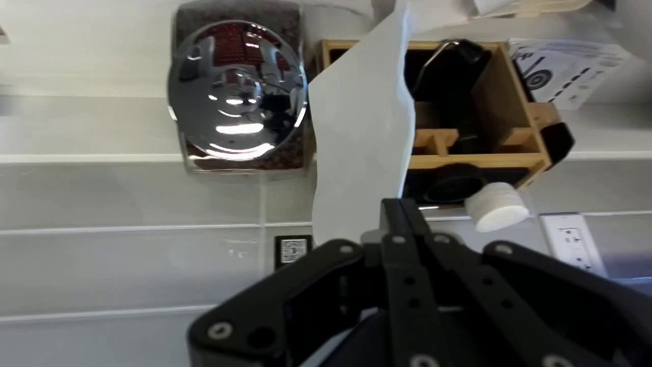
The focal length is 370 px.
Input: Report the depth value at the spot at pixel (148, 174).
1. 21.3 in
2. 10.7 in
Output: 1
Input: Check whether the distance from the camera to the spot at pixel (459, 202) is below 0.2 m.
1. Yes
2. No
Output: 2
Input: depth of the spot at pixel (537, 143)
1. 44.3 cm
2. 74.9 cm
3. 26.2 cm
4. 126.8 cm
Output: 1
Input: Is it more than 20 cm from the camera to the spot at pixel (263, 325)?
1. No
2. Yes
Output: 1
